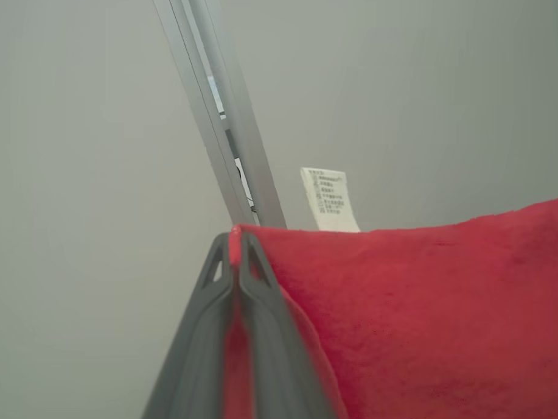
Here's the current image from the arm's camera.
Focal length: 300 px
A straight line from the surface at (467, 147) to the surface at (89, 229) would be 0.570 m long.
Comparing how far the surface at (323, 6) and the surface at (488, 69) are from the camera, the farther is the surface at (488, 69).
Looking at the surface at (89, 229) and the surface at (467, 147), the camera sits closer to the surface at (89, 229).
